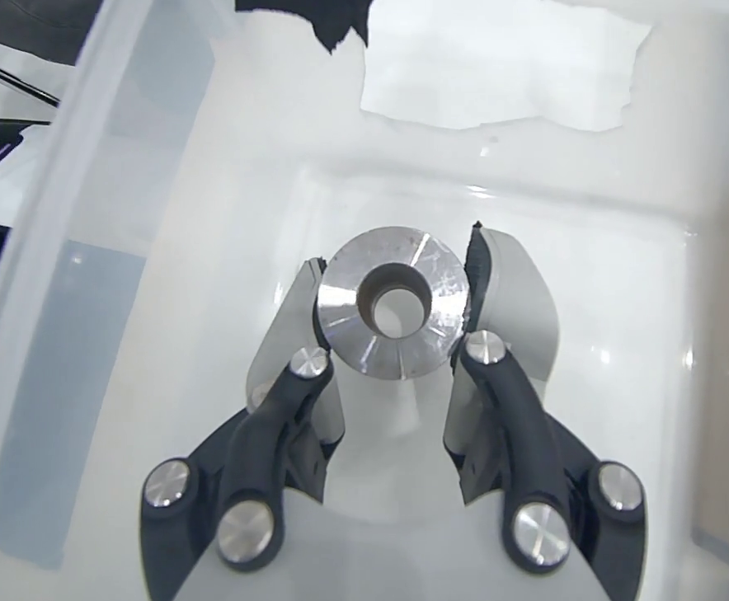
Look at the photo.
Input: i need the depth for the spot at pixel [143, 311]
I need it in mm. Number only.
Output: 160
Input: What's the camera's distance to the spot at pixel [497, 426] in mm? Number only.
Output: 77
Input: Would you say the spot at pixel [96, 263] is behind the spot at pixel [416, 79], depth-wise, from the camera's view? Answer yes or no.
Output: No.
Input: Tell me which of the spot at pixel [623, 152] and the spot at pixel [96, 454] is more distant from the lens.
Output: spot at pixel [96, 454]
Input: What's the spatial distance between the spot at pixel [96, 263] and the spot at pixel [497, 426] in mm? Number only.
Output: 85
